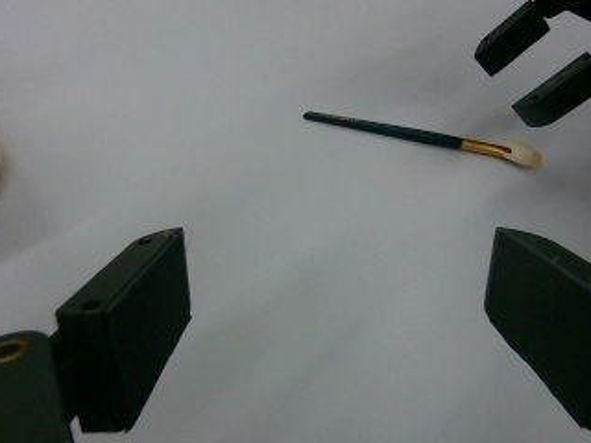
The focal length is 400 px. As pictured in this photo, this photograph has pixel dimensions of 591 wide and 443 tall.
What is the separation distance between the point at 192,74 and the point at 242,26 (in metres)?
0.08

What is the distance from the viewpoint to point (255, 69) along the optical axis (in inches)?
11.95

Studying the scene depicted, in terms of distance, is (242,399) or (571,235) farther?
(571,235)

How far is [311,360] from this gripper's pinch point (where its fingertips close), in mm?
92

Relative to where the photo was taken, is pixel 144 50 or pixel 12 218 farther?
pixel 144 50

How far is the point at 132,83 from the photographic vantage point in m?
0.28

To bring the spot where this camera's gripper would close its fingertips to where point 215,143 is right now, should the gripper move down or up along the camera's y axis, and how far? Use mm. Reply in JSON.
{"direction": "up", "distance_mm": 57}

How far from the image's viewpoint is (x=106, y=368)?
0.07 metres

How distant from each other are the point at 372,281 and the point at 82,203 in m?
0.16

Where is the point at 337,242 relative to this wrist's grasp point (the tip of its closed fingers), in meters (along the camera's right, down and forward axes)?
(0.010, 0.004, 0.111)

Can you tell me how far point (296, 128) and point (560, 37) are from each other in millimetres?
313

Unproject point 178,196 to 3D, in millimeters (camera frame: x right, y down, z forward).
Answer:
(-66, -14, 229)

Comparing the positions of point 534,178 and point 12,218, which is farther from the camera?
point 534,178

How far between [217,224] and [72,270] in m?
0.07

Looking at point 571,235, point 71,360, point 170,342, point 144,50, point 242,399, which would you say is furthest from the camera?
point 144,50

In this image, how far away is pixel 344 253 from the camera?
8.68 inches

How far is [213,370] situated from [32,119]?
194 millimetres

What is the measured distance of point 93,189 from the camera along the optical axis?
0.23m

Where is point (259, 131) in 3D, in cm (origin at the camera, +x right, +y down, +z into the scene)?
(-2.4, -5.9, 26.6)

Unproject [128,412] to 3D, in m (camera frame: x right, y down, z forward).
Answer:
(-0.030, 0.034, 0.072)

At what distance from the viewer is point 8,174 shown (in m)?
0.23

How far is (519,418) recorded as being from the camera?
18.0 cm

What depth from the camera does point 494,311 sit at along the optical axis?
3.90 inches

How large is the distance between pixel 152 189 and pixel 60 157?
59 millimetres

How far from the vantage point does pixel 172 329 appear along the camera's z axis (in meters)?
0.09

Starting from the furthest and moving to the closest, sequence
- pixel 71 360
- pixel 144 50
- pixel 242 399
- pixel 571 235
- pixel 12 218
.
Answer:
1. pixel 144 50
2. pixel 571 235
3. pixel 12 218
4. pixel 242 399
5. pixel 71 360

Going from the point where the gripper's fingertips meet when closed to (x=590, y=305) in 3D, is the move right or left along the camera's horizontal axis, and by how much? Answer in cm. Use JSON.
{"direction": "right", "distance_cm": 3.9}
